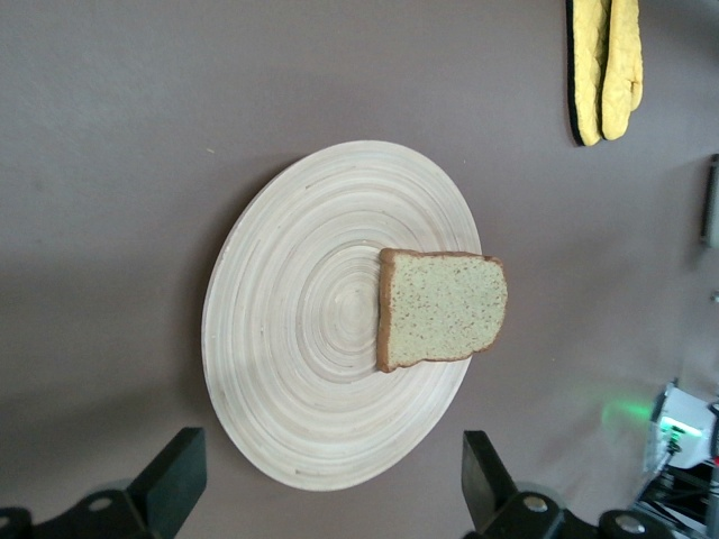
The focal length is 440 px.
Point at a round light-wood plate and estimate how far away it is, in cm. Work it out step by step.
Position in the image: (303, 326)
Edges: (320, 490), (355, 141)
Size in the image = √((355 - 320)² + (490 - 141)²) = 351 px
Real size ≈ 28.6 cm
Depth = focal length · real size / size in the image = 440 · 28.6 / 351 = 35.9 cm
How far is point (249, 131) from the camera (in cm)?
31.5
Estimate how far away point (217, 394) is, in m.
0.291
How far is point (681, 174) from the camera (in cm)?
95.8
